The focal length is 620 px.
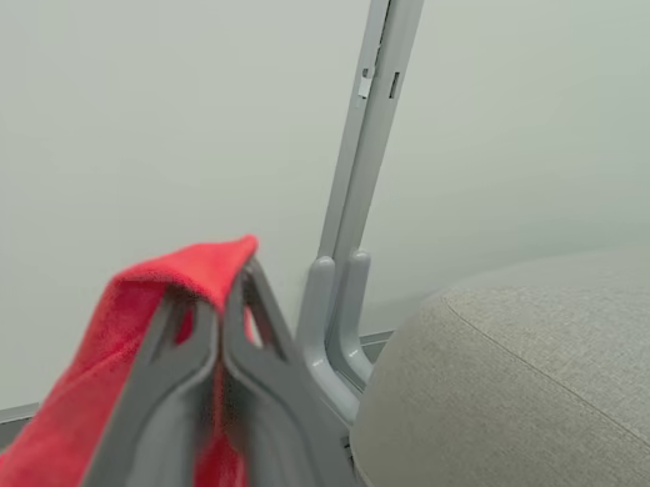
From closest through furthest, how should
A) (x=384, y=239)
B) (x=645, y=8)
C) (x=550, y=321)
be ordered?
(x=550, y=321)
(x=384, y=239)
(x=645, y=8)

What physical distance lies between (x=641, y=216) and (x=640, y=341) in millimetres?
895

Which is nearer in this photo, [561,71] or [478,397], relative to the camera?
[478,397]

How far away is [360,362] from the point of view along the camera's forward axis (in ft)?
3.083

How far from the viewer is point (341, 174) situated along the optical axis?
2.730ft

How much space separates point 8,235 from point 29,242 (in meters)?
0.025

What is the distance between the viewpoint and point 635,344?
0.572 m

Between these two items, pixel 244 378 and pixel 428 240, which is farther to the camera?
pixel 428 240

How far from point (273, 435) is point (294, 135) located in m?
0.703

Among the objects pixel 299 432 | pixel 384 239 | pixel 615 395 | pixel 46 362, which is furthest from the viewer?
pixel 384 239

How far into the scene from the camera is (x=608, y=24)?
3.363 feet

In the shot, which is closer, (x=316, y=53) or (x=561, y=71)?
(x=316, y=53)

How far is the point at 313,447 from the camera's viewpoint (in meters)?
0.069

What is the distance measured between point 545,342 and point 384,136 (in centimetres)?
37.4

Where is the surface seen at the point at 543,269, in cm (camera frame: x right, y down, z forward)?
(22.6, 2.7, 70.3)

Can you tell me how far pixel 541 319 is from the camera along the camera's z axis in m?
0.599

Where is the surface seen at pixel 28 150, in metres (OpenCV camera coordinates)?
(-0.288, -0.092, 0.558)

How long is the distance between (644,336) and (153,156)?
1.607 ft

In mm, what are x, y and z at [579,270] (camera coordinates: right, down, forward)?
(260, 28, 699)

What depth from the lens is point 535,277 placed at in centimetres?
67.5

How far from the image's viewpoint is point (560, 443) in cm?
51.7

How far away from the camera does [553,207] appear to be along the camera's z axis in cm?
117.0

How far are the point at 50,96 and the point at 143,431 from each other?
56.2 centimetres
